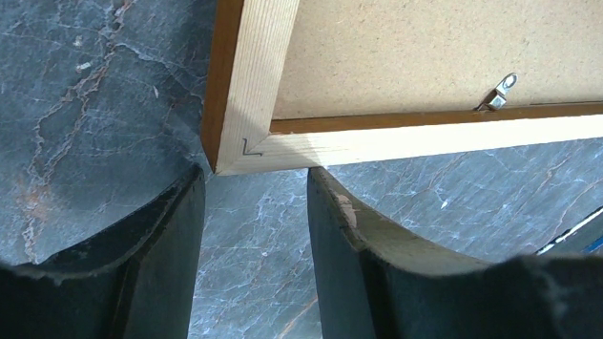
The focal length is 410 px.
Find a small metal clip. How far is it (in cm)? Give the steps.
Location: (494, 100)
Edges: (484, 110), (517, 77)
Span in pixels = √((517 − 484)² + (110 − 77)²) = 47 px
True span ≈ 1.8 cm
Depth = focal length × true span / span in pixels = 410 × 1.8 / 47 = 15.7 cm
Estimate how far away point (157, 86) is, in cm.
12.4
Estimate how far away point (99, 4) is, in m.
0.105
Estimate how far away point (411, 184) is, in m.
0.205
